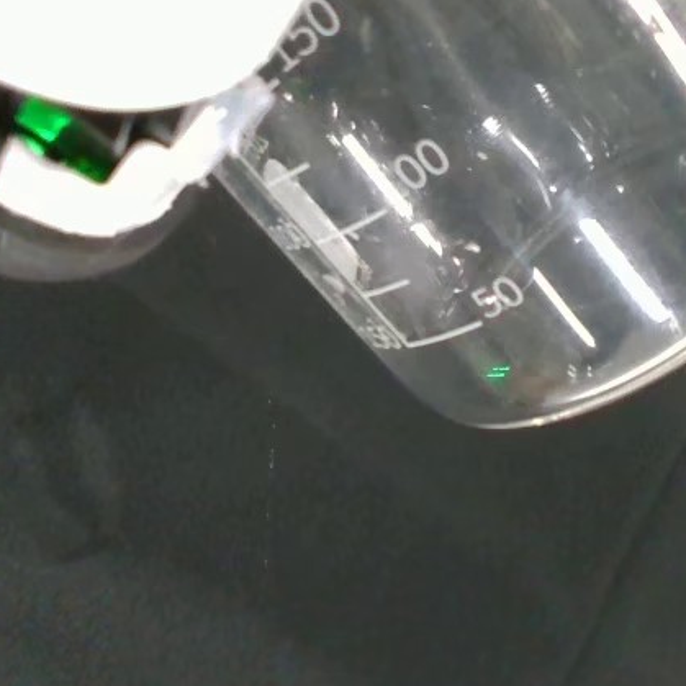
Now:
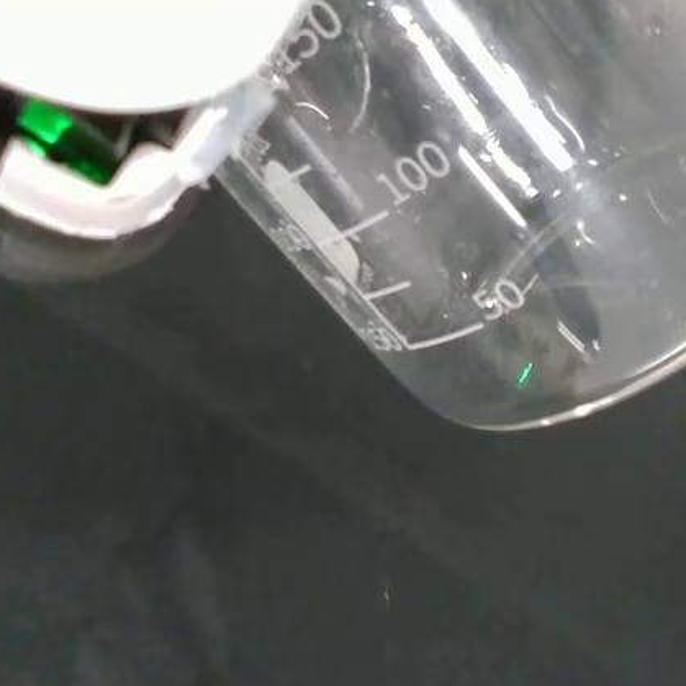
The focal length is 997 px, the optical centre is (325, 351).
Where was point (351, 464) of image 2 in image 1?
[248, 344]
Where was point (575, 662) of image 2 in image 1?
[428, 527]
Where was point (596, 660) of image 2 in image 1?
[445, 525]
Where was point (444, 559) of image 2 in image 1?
[325, 435]
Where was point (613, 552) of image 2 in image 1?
[471, 432]
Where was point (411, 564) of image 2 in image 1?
[295, 439]
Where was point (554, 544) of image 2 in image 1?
[422, 424]
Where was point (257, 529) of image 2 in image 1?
[155, 404]
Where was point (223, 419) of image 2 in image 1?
[127, 295]
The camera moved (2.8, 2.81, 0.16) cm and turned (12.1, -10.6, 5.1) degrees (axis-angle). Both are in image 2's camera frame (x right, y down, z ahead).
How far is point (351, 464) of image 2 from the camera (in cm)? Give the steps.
Same point in image 1: (248, 344)
Lens distortion: small
Without the rotation = (248, 344) rotated by (-12.1, 10.6, -5.1) degrees = (443, 557)
Parallax in y = 557 - 464 = 93 px
Pixels from centre = 557 - 351 = 206 px
Depth = (focal length * move down - pixels from centre * move ahead) / parallax = (997 * 2.81 - 206 * 0.16) / 93 = (2801.57 - 32.96) / 93 = 2768.61 / 93 = 29.8 cm
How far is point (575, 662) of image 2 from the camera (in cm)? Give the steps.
Same point in image 1: (428, 527)
Lens distortion: small
Without the rotation = (428, 527) rotated by (-12.1, 10.6, -5.1) degrees = (661, 749)
Parallax in y = 749 - 662 = 87 px
Pixels from centre = 749 - 351 = 398 px
Depth = (focal length * move down - pixels from centre * move ahead) / parallax = (997 * 2.81 - 398 * 0.16) / 87 = (2801.57 - 63.68) / 87 = 2737.89 / 87 = 31.5 cm
